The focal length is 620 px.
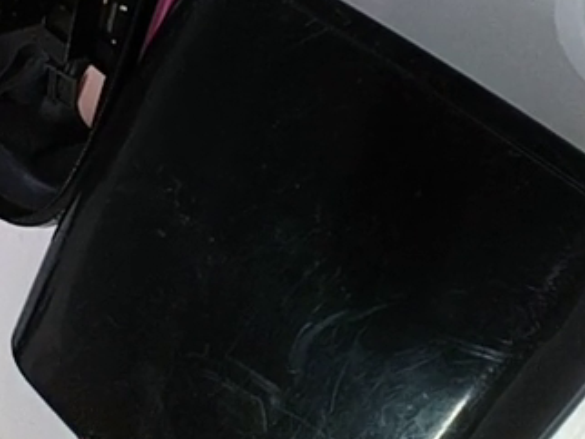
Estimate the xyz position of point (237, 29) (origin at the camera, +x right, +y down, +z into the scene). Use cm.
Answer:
(-1.8, -5.9, 18.9)

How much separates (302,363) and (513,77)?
222 mm

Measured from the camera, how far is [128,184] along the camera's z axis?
0.690ft

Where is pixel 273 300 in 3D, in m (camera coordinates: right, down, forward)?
(-0.006, 0.024, 0.188)

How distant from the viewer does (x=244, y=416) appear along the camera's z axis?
0.20 metres

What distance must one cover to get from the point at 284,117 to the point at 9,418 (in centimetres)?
47.2

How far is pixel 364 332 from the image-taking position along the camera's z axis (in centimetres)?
17.7

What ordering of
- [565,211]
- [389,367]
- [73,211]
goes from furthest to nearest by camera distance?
1. [73,211]
2. [389,367]
3. [565,211]

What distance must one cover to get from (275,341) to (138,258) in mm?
56

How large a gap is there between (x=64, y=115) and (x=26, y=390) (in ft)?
0.80

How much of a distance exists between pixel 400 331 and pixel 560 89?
21.2cm

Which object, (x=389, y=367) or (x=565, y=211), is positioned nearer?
(x=565, y=211)

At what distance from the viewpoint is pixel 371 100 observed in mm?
172

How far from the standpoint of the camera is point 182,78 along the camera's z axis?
19.9cm

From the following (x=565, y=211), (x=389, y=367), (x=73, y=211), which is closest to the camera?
(x=565, y=211)

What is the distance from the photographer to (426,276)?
16.9 centimetres

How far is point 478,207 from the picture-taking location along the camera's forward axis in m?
0.16

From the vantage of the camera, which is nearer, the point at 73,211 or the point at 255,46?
the point at 255,46

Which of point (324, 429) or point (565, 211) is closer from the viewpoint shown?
point (565, 211)

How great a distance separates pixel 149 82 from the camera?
0.676 feet

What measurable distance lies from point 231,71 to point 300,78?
0.02 meters

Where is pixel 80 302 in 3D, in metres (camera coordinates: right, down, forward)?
(-0.078, 0.031, 0.223)

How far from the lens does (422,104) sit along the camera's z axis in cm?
16.6
